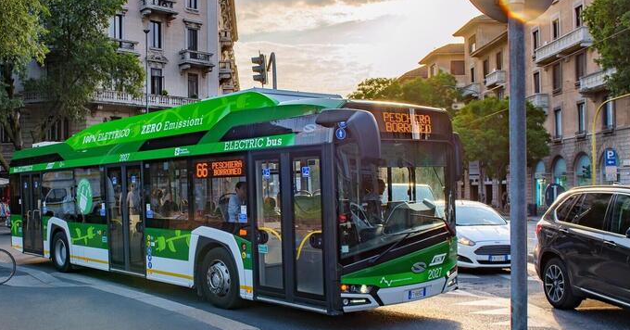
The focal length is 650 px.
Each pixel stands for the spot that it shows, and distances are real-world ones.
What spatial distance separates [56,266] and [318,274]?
8802 mm

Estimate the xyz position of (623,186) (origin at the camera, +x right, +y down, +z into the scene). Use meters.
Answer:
(3.99, 0.28, 8.41)

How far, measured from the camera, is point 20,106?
37145 mm

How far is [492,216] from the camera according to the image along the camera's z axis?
1429cm

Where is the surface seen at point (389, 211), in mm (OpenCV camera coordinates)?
(896, 562, 7824)

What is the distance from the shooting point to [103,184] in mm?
12505

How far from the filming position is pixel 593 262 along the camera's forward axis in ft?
27.0

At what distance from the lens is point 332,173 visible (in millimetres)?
7515

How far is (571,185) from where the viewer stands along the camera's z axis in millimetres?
43218

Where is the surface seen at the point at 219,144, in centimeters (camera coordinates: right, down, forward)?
(-139, -30, 946)

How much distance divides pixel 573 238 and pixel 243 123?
4.76 m

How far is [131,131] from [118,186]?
106 centimetres

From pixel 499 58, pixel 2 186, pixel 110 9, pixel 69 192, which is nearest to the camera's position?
pixel 69 192

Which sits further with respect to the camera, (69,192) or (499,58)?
(499,58)

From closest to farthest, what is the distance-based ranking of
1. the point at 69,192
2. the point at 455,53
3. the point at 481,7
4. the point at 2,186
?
the point at 481,7 → the point at 69,192 → the point at 2,186 → the point at 455,53

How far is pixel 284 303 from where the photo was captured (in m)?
8.17

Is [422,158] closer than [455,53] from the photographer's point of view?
Yes

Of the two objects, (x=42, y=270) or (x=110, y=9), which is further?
(x=110, y=9)

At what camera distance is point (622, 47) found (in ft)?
104

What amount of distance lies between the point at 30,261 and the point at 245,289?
1033cm

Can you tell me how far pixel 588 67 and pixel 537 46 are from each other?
761 centimetres

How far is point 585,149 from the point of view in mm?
41355

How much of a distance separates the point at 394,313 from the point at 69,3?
3428cm
